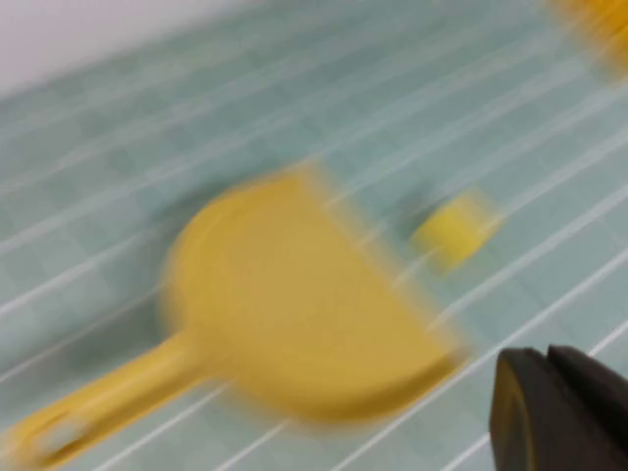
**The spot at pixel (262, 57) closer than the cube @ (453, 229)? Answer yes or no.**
no

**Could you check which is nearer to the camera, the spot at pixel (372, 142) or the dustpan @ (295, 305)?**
the dustpan @ (295, 305)

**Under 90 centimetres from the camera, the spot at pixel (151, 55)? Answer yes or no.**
yes

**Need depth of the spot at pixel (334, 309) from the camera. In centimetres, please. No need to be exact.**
about 41 centimetres

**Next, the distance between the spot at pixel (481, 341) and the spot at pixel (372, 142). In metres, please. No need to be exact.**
about 0.18 metres

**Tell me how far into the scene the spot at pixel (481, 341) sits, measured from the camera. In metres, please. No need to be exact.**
about 0.41 metres

